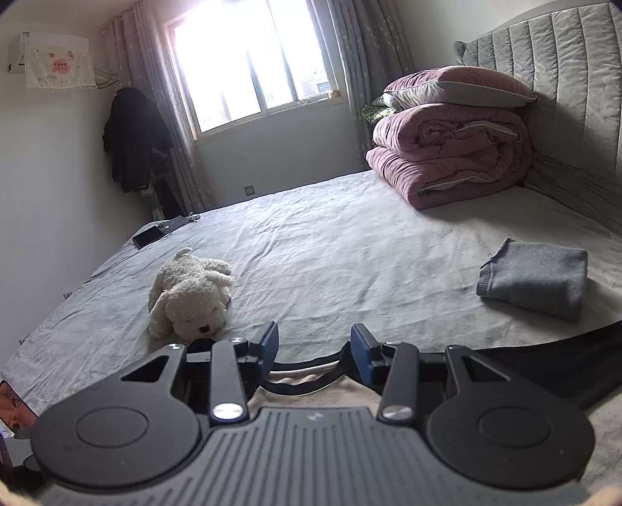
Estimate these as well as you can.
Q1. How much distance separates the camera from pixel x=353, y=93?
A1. It's 199.0 cm away.

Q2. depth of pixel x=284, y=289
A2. Its depth is about 62.9 cm.

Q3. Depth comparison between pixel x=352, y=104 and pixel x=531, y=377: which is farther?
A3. Pixel x=352, y=104.

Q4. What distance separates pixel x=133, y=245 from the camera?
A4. About 139.9 cm.

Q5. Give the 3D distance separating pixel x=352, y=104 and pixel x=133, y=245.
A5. About 185.0 cm, straight-line.

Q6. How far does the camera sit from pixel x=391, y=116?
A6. Around 99.0 cm.

